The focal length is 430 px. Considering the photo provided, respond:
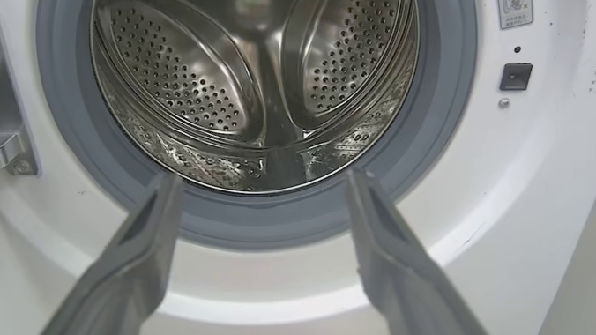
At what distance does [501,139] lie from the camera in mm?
387

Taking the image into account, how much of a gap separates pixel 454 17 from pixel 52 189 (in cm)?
36.6

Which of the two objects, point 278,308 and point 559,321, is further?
point 559,321

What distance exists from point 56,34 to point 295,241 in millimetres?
272

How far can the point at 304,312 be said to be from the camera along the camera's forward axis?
45.4 centimetres

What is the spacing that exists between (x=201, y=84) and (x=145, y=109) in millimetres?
110

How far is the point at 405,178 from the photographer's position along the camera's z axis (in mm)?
397

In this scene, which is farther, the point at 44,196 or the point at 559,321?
the point at 559,321

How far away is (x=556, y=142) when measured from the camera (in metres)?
0.37

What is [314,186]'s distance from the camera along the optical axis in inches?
18.77

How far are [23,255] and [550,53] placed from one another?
48.4cm

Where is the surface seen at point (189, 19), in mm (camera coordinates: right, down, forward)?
(-188, -255, 733)

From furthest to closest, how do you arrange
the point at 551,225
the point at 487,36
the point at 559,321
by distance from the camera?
the point at 559,321, the point at 551,225, the point at 487,36

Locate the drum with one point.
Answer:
[258,29]

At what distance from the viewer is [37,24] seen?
1.005 ft

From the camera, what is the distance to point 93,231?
40.2 cm

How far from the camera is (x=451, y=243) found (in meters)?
0.43

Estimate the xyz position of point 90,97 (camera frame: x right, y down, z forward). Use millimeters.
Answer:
(-179, -61, 364)
